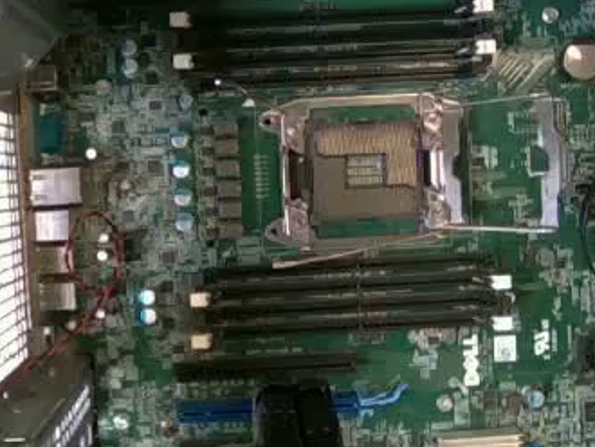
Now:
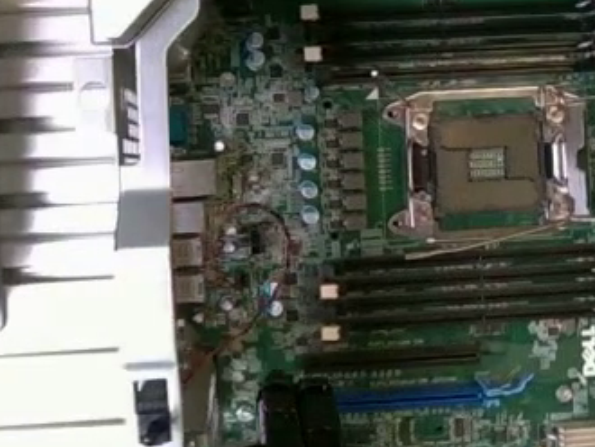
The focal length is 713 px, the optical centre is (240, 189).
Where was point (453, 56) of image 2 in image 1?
[329, 63]
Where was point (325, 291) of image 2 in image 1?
[195, 299]
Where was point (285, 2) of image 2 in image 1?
[160, 9]
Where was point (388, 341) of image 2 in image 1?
[265, 349]
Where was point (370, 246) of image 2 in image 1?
[247, 253]
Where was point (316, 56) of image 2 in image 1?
[186, 64]
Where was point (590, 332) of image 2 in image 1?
[471, 341]
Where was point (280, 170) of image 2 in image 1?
[156, 177]
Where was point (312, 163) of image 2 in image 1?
[186, 170]
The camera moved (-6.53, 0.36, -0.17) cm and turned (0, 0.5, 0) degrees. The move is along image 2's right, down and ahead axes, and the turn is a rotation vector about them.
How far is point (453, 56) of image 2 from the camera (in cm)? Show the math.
Same point in image 1: (329, 63)
Lens distortion: small
Without the rotation = (329, 63) rotated by (0, -0.5, 0) degrees = (323, 63)
Parallax in x = 323 − 453 = -130 px
Pixels from centre = 323 − 240 = 83 px
Depth = (focal length × move right − pixels from centre × move ahead) ÷ parallax = (713 × (-6.53) − 83 × (-0.17)) ÷ (-130) = (-4655.89 − (-14.11)) ÷ (-130) = -4641.78 ÷ (-130) = 35.7 cm
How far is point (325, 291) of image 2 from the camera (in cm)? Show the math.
Same point in image 1: (195, 299)
Lens distortion: small
Without the rotation = (195, 299) rotated by (0, -0.5, 0) degrees = (189, 299)
Parallax in x = 189 − 325 = -136 px
Pixels from centre = 189 − 240 = -51 px
Depth = (focal length × move right − pixels from centre × move ahead) ÷ parallax = (713 × (-6.53) − (-51) × (-0.17)) ÷ (-136) = (-4655.89 − 8.67) ÷ (-136) = -4664.56 ÷ (-136) = 34.3 cm
